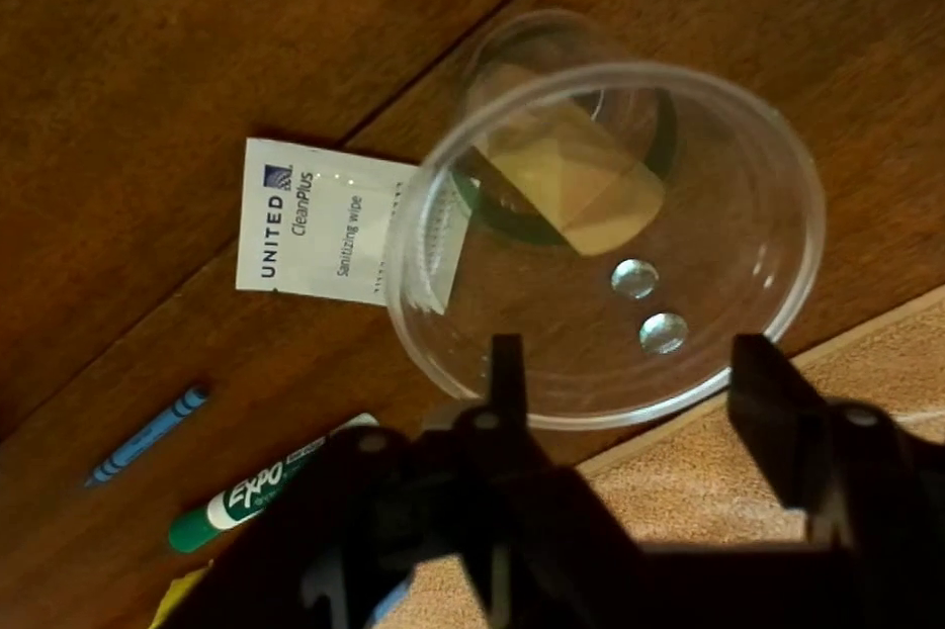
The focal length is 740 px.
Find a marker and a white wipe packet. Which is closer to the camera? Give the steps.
Marker: pixel (234, 507), depth ~ 34.1 cm
White wipe packet: pixel (319, 193), depth ~ 26.2 cm
Comparison: 26.2 < 34.1
Closer: white wipe packet
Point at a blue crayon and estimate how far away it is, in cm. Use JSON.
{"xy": [184, 406], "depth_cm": 31.2}
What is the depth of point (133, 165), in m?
0.252
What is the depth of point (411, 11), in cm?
23.0
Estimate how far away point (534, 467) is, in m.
0.111
